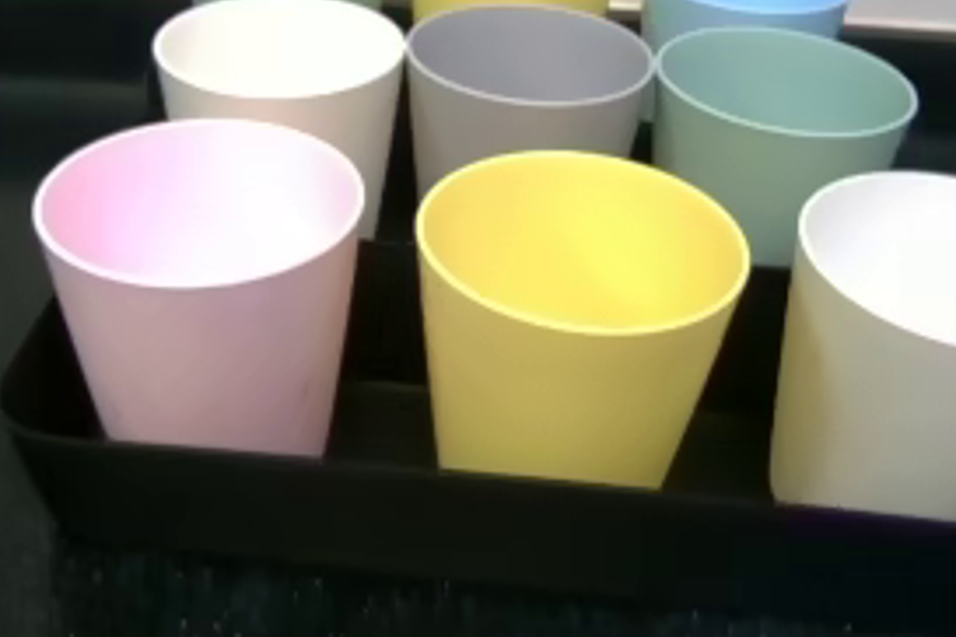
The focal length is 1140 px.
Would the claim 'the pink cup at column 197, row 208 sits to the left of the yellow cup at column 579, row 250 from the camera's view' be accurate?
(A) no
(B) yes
(B)
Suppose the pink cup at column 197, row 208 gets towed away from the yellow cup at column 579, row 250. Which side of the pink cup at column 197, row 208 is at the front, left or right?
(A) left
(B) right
(A)
